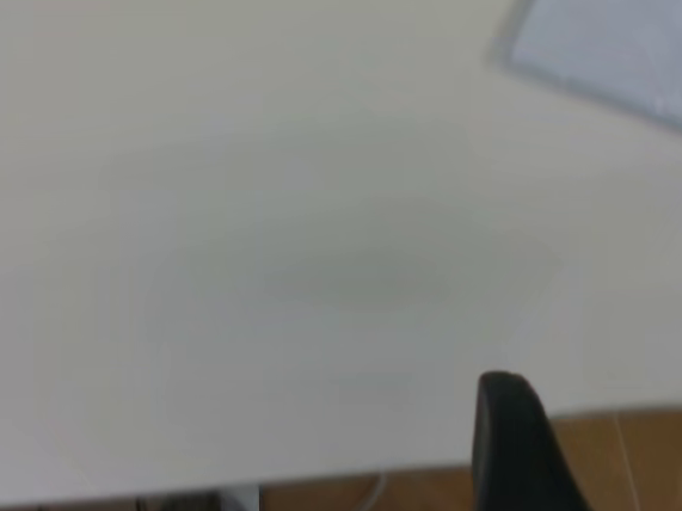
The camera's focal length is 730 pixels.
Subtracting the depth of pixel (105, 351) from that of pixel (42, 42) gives 7.4cm.
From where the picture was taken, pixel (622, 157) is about 51.7cm away.
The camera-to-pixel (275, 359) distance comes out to 47.3cm.
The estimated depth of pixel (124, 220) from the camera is 50.6cm.
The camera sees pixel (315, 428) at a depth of 45.7cm.
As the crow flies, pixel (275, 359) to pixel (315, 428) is 5.1cm.
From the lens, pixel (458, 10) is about 56.3cm away.
